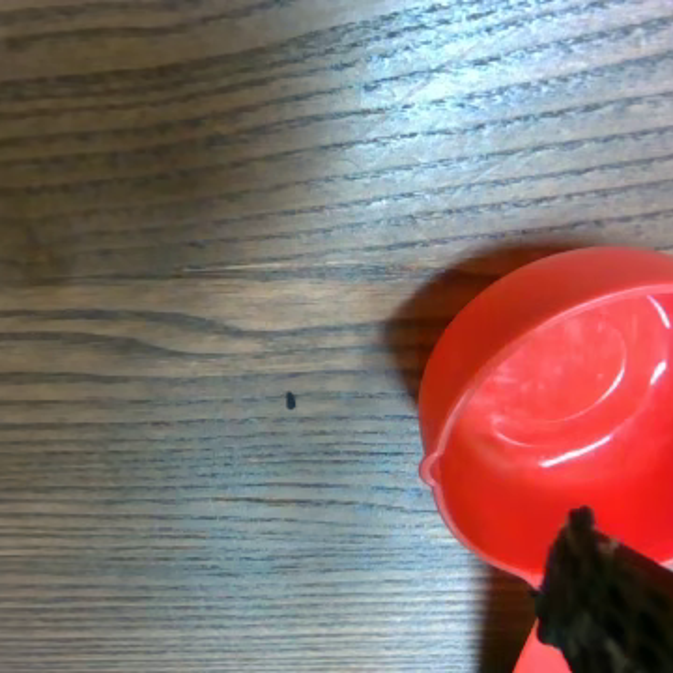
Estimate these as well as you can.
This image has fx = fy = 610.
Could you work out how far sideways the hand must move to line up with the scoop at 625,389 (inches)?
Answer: 3.0 in right
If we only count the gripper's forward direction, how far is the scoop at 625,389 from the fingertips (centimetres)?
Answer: 3.9 cm
